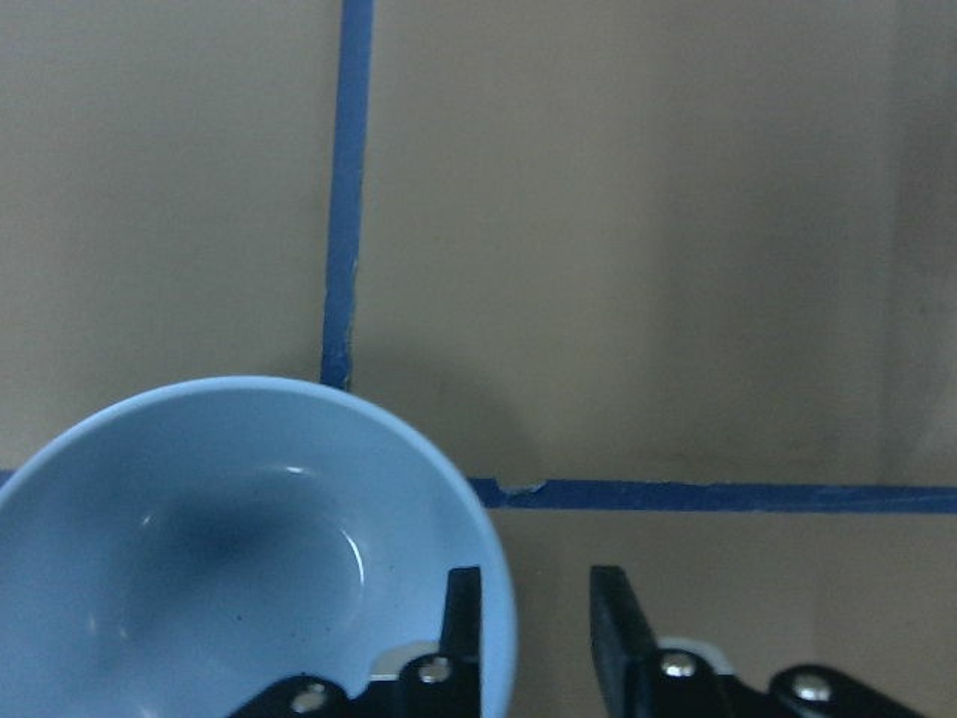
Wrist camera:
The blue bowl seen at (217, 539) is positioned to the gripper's left.
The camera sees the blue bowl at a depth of 9.0 in.
